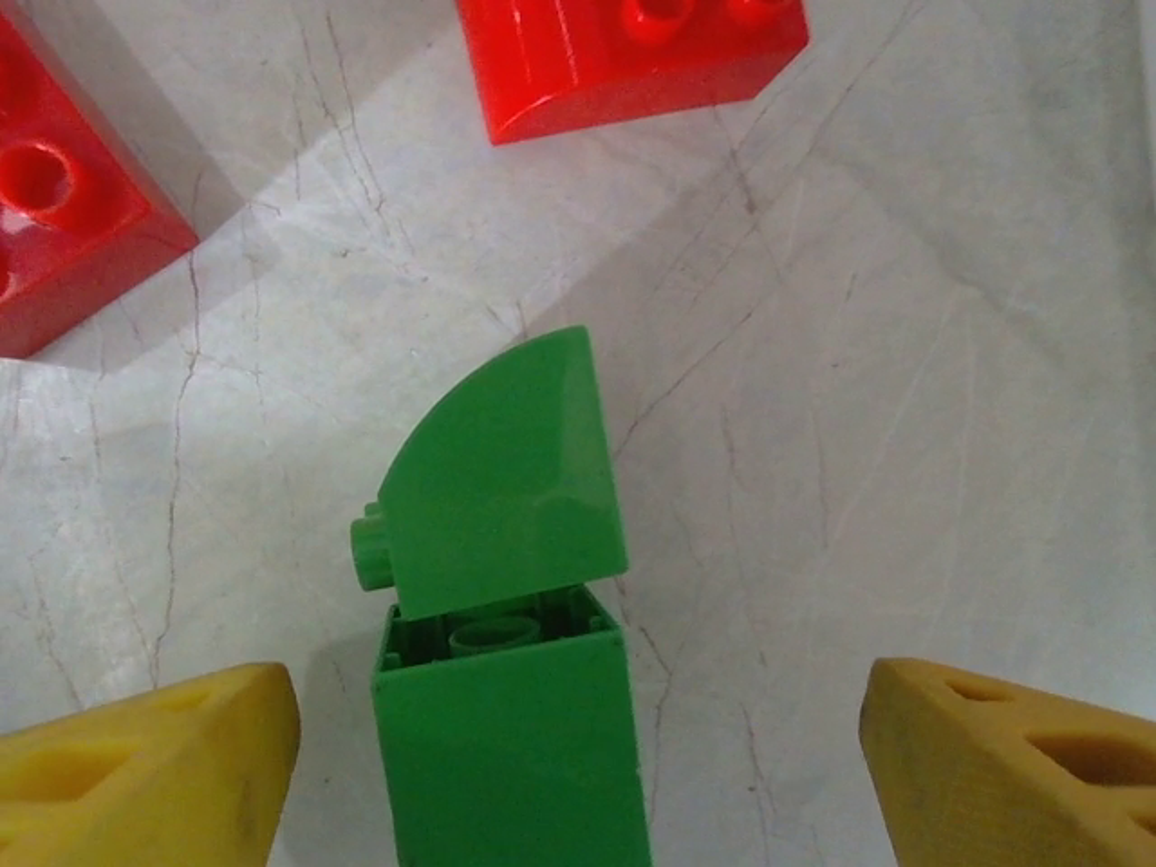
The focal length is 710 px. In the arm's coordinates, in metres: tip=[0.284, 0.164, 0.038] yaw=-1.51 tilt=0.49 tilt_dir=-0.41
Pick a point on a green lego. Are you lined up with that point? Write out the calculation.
Green lego: at (506, 596)
Spot straight below the gripper: (580, 703)
Error right in the image ~ -0.010 m
Error up in the image ~ 0.016 m
Image right, in the arm's axes = (cos(yaw), sin(yaw)) = (cos(-1.51), sin(-1.51)) = (0.061, -0.998)
Image up, in the arm's axes = (-sin(yaw), cos(yaw)) = (0.998, 0.061)
Move = error right * image right + error up * image up = -0.010 * (0.061, -0.998) + 0.016 * (0.998, 0.061) = (0.015, 0.011) m
Goal = tip + move = (0.284, 0.164) + (0.015, 0.011) = (0.299, 0.175) m
Length of the move = sqrt(0.015**2 + 0.011**2) = 0.019 m
Lined up (within 0.02 m)? 0.019 < 0.02, so yes
